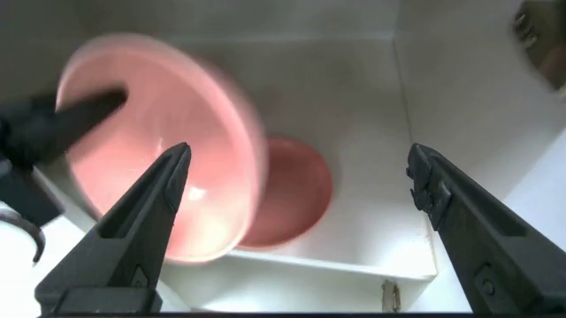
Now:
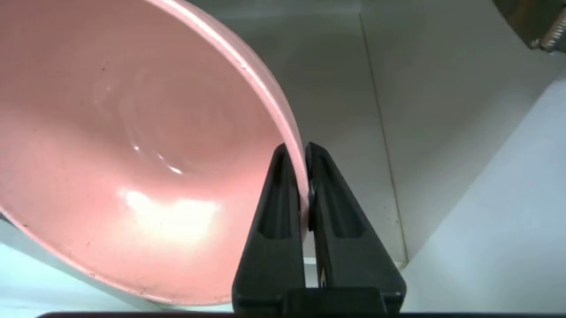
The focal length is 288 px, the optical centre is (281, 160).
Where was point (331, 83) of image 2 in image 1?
[366, 105]
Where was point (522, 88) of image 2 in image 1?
[545, 128]
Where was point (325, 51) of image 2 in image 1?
[361, 75]
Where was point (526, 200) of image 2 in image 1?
[547, 217]
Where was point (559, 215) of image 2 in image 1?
out of view
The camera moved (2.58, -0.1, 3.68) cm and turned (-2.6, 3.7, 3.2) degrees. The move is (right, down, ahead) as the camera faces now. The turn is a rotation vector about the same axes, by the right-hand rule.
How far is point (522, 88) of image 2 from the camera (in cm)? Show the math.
Same point in image 1: (545, 128)
Lens distortion: small
With the camera's turn undone = (545, 128) rotated by (2.6, -3.7, -3.2) degrees = (512, 103)
Disparity in y = 103 - 88 = 15 px
Pixels from centre = 103 - 160 = -57 px
Depth = (focal length * move down - pixels from centre * move ahead) / disparity = (288 * (-0.1) - (-57) * 3.68) / 15 = (-28.8 - (-209.76)) / 15 = 180.96 / 15 = 12.1 cm
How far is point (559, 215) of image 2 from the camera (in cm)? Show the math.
Same point in image 1: out of view, so can't triangulate
Depth by eye ≈ 10.2 cm
